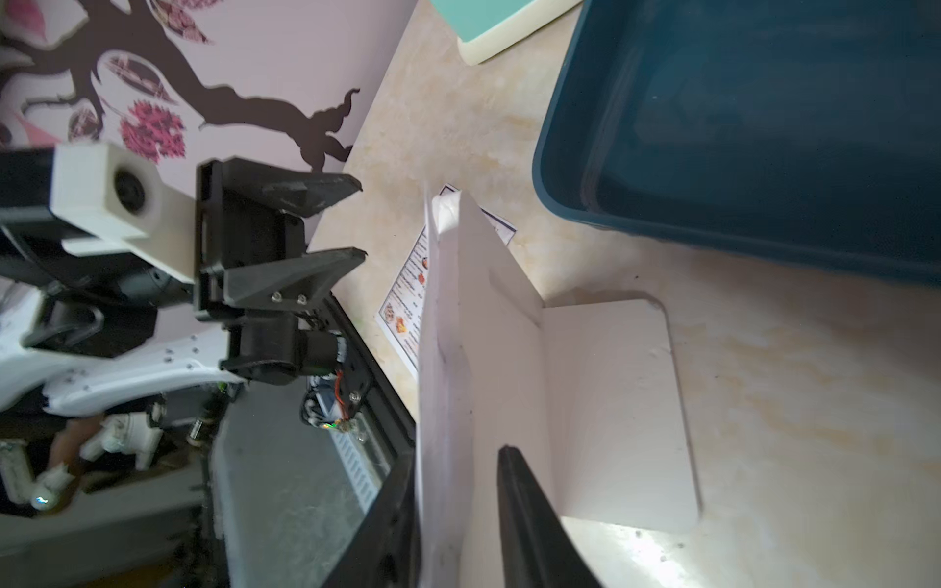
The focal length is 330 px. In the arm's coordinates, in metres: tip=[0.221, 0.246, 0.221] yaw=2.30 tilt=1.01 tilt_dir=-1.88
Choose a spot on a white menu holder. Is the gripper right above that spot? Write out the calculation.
White menu holder: at (606, 458)
Spot straight below the gripper: (461, 470)
Offset right in the picture ≈ -0.025 m, ignoring height (the point only appears right of the landing spot because of the viewpoint)
Offset up in the picture ≈ -0.016 m, ignoring height (the point only appears above the landing spot because of the viewpoint)
Picture right, in the arm's axes = (cos(yaw), sin(yaw)) = (cos(2.30), sin(2.30)) = (-0.666, 0.746)
Picture up, in the arm's axes = (-sin(yaw), cos(yaw)) = (-0.746, -0.666)
Move = offset right · picture right + offset up · picture up = -0.025 · (-0.666, 0.746) + (-0.016) · (-0.746, -0.666) = (0.029, -0.008) m
Goal = tip + move = (0.221, 0.246) + (0.029, -0.008) = (0.250, 0.238) m
Length of the move = √(0.029² + (-0.008)²) = 0.030 m
Lined up (within 0.02 m)? 0.030 ≥ 0.02, so no
